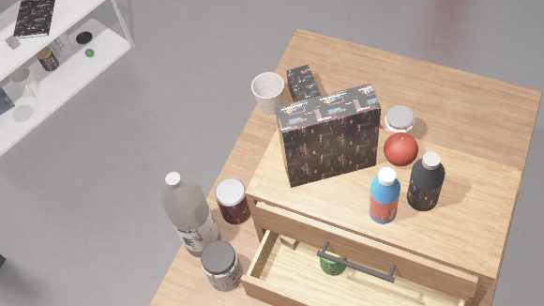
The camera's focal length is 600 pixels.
Prompt: is the camera less than 1 m away from the cup at column 267, row 89
(yes/no)
Response: no

Prompt: Which of the two, the bottle at column 426, row 182 or the jar at column 221, row 266, is further from the camera?
Response: the jar

Prompt: Camera-to-point at column 223, row 233 range (metres)?
Response: 1.47 m

Prompt: Length of the straight line joining the jar at column 221, row 266 and the point at column 340, row 296 (metres)?
Response: 0.27 m

Prompt: Of the point at column 222, row 160 and the point at column 435, row 243, which lies nearer to the camera?
Response: the point at column 435, row 243

Prompt: Can you tell how far the point at column 234, row 283 is from the camera (metres)?
Response: 1.37 m

Prompt: What's nearer the camera in this picture, the point at column 203, row 116 or the point at column 340, row 296?
Response: the point at column 340, row 296

